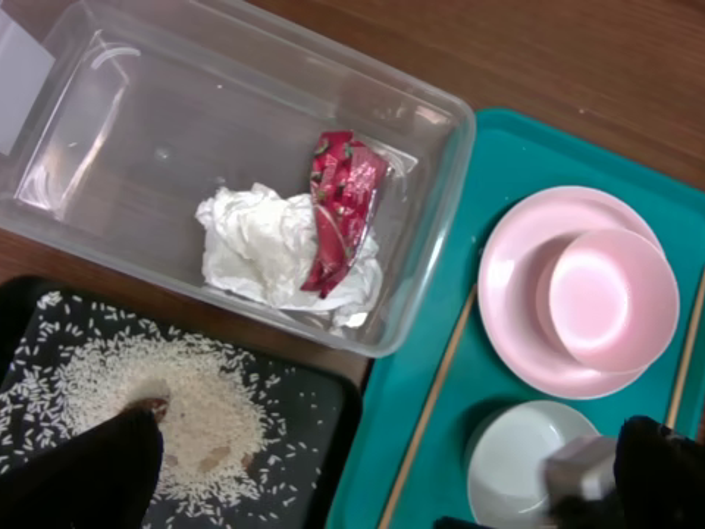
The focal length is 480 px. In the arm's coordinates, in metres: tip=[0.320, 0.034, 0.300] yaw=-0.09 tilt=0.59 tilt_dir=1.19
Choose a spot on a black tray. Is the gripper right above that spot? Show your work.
Black tray: pixel (9, 322)
Where the gripper would land: (317, 345)
Error right in the image ≈ -0.228 m
Error up in the image ≈ 0.017 m
Image right, in the arm's axes = (cos(yaw), sin(yaw)) = (cos(-0.09), sin(-0.09)) = (0.996, -0.090)
Image up, in the arm's axes = (-sin(yaw), cos(yaw)) = (0.090, 0.996)
Move = error right × image right + error up × image up = -0.228 × (0.996, -0.090) + 0.017 × (0.090, 0.996) = (-0.226, 0.037) m
Target = tip + move = (0.320, 0.034) + (-0.226, 0.037) = (0.094, 0.071) m
Distance to move = √((-0.226)² + 0.037²) = 0.229 m
Lined up (within 0.02 m)? 0.229 ≥ 0.02, so no
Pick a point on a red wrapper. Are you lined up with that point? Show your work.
Red wrapper: pixel (348, 168)
Where the gripper would land: (317, 345)
Error right in the image ≈ 0.019 m
Error up in the image ≈ 0.138 m
Image right, in the arm's axes = (cos(yaw), sin(yaw)) = (cos(-0.09), sin(-0.09)) = (0.996, -0.090)
Image up, in the arm's axes = (-sin(yaw), cos(yaw)) = (0.090, 0.996)
Move = error right × image right + error up × image up = 0.019 × (0.996, -0.090) + 0.138 × (0.090, 0.996) = (0.031, 0.136) m
Target = tip + move = (0.320, 0.034) + (0.031, 0.136) = (0.351, 0.170) m
Distance to move = √(0.031² + 0.136²) = 0.139 m
Lined up (within 0.02 m)? 0.139 ≥ 0.02, so no
